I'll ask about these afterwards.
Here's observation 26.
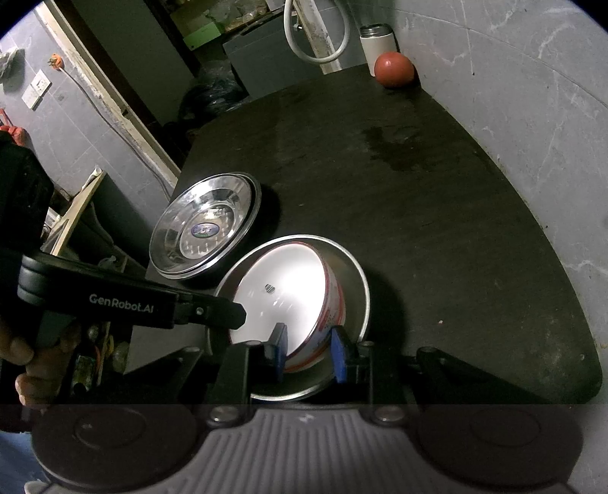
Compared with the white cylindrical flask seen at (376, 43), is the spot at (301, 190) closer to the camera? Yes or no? Yes
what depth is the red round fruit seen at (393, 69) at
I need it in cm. 37.7 cm
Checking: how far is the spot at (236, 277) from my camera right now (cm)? 20.3 cm
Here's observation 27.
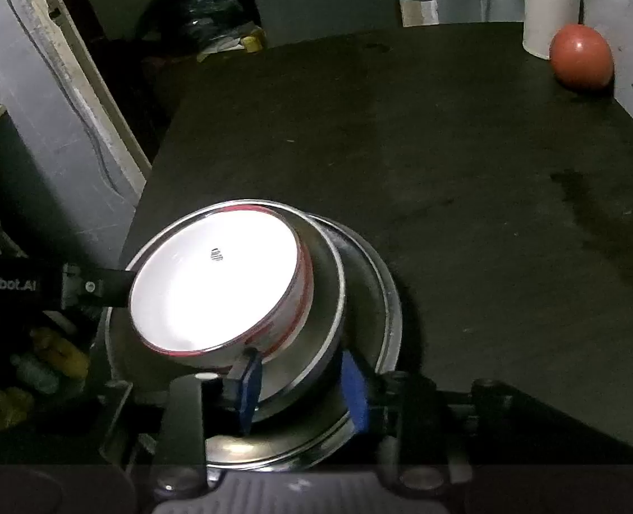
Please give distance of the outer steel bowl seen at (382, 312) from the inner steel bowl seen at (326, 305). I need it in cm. 3.1 cm
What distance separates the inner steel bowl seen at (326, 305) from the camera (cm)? 16.9 cm
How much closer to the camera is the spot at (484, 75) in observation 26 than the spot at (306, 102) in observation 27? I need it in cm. 20.5 cm
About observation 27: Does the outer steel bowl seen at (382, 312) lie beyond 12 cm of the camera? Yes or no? Yes
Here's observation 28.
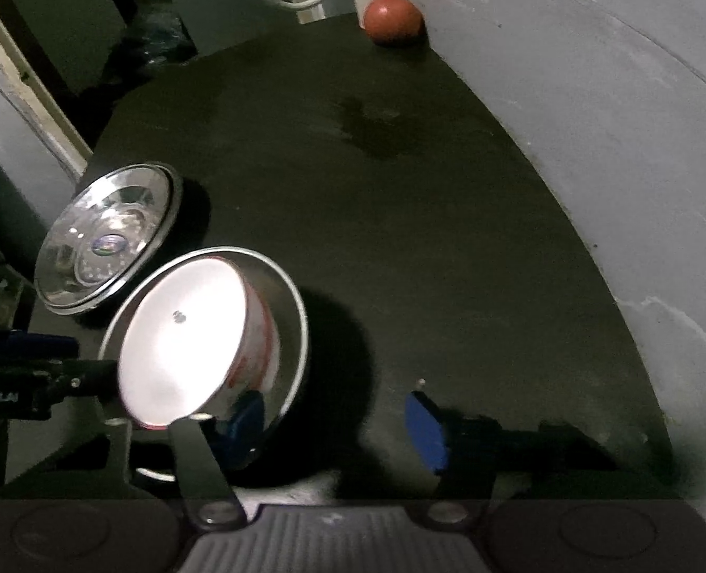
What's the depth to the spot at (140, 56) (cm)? 135.4 cm
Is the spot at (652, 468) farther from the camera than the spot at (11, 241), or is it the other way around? The spot at (11, 241)
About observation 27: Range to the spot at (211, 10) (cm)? 141.5 cm
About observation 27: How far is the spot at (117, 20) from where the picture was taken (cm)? 142.3 cm
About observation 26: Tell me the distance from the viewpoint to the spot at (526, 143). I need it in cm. 18.9 cm
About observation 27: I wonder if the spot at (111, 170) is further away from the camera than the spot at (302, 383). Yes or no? Yes
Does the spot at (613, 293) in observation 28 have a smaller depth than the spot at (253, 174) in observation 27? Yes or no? Yes
